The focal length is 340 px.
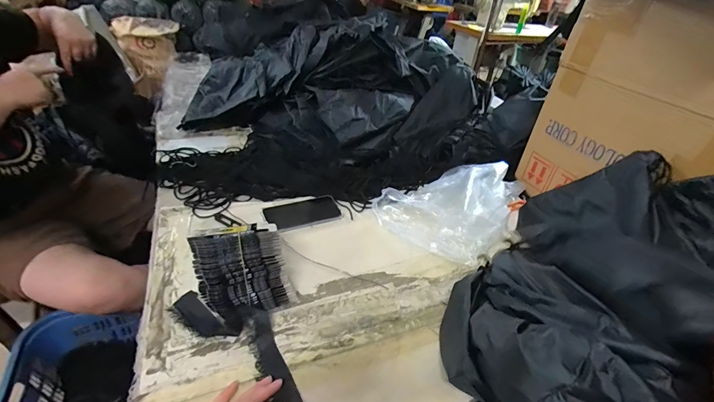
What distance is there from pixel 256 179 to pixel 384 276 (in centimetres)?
37.2

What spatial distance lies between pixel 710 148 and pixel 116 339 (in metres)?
1.450

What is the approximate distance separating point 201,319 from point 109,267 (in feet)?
1.126

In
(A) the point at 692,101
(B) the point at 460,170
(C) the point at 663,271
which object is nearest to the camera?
(C) the point at 663,271

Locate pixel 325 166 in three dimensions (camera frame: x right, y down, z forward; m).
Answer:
(-0.071, -0.079, 0.792)

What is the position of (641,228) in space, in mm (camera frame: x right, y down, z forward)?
(482, 46, 573)

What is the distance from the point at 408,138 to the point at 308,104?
0.900ft

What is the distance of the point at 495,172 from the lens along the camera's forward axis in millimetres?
730

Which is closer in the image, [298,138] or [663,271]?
[663,271]

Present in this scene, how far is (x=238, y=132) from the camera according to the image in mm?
1012

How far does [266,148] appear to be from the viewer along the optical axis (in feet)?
2.689

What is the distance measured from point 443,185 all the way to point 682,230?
404 mm

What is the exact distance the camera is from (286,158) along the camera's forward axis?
0.788m

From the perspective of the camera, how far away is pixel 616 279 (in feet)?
1.204

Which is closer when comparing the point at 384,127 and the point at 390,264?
the point at 390,264

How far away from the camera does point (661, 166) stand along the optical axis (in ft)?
1.882

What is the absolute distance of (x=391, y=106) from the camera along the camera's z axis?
0.902 metres

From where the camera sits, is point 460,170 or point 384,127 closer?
point 460,170

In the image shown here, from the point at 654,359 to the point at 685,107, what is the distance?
44.1cm

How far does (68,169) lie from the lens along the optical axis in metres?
0.896

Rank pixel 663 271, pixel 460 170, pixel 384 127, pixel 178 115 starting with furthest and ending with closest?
pixel 178 115 > pixel 384 127 > pixel 460 170 > pixel 663 271

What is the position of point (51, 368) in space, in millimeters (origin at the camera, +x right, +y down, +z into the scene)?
(-836, 460, 959)

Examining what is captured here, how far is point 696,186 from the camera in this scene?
52.2cm
